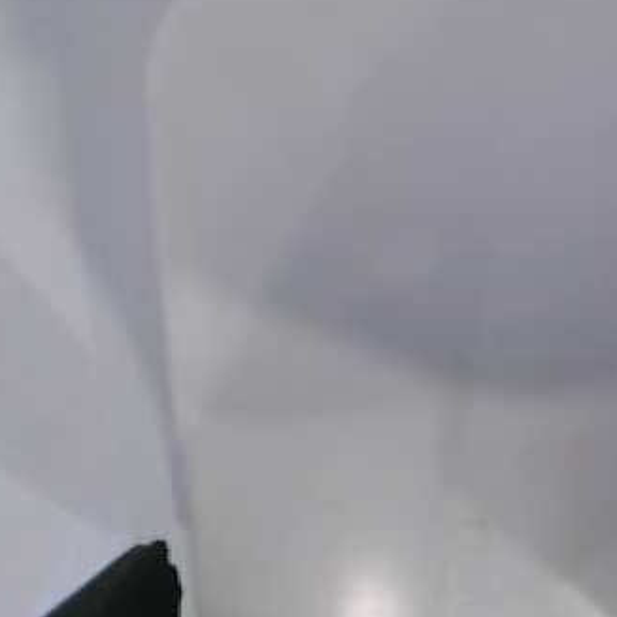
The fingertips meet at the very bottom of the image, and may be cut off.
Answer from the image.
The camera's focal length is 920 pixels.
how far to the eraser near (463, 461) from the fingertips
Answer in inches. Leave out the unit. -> 1.0
